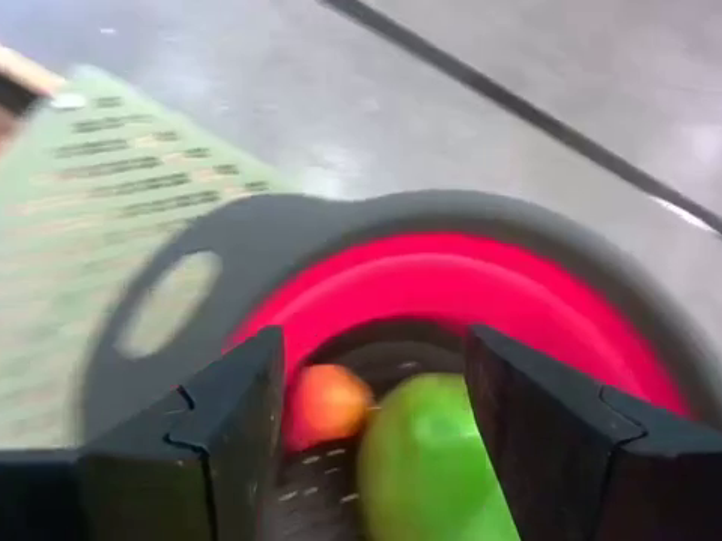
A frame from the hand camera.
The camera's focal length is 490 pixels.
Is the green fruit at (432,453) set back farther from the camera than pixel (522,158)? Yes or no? no
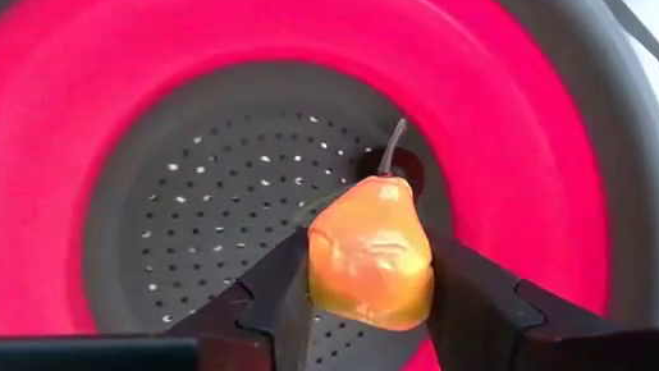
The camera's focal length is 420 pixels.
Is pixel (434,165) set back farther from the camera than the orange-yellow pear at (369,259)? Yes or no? yes
